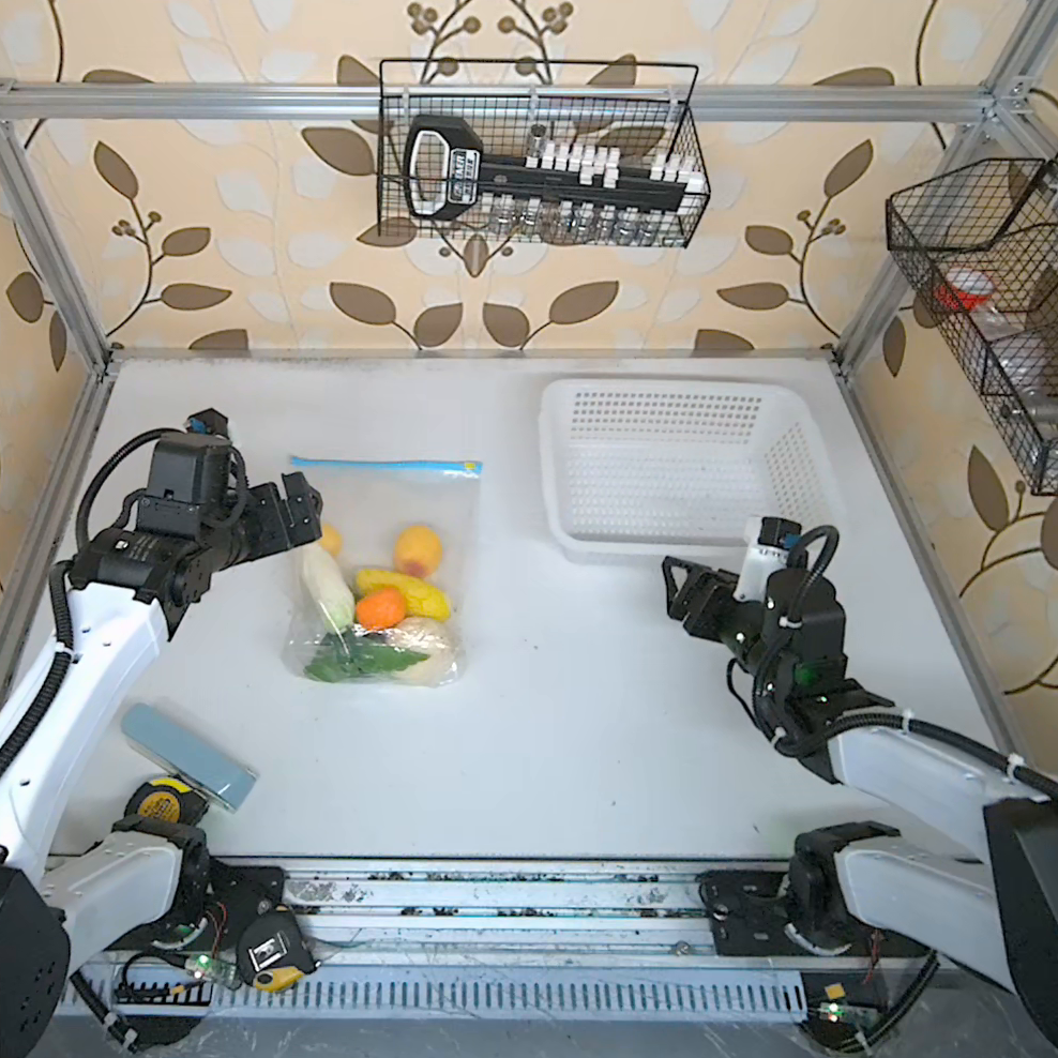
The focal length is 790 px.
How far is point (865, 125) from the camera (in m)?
0.971
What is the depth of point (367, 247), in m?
1.110
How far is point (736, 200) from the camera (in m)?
1.058
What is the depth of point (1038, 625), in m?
0.888
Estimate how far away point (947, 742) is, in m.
0.560
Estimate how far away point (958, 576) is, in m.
1.023
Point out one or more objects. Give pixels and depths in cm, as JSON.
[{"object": "black socket tool set", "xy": [450, 172], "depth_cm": 85.6}, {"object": "red capped item in basket", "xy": [971, 288], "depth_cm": 82.0}, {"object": "grey blue flat plate", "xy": [179, 749], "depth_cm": 85.4}]
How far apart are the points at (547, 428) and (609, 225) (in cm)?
26.5
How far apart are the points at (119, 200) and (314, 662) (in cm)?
66.0
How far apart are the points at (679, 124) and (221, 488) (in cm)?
69.1
